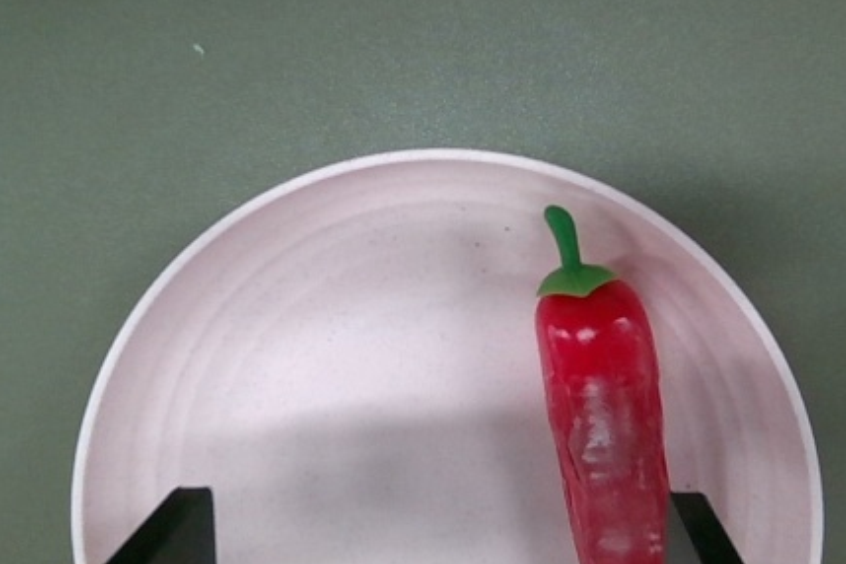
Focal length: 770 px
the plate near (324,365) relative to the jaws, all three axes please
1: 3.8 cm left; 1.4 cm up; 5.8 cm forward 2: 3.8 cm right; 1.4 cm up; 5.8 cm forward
1

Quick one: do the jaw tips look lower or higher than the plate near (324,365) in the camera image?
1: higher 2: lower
2

